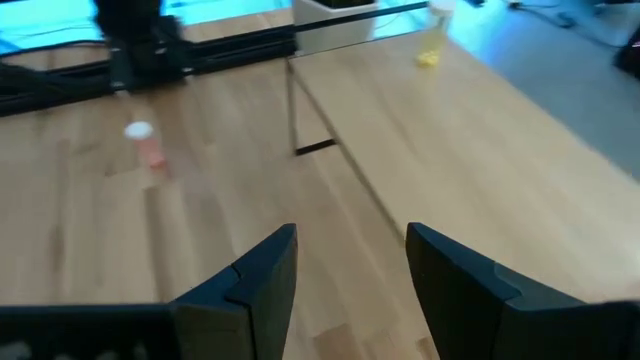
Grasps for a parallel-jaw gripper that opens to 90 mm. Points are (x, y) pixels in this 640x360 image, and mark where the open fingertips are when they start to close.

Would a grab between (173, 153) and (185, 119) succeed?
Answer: No

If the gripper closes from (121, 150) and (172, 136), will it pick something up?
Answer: Yes

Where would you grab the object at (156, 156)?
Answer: [[129, 154], [165, 138]]

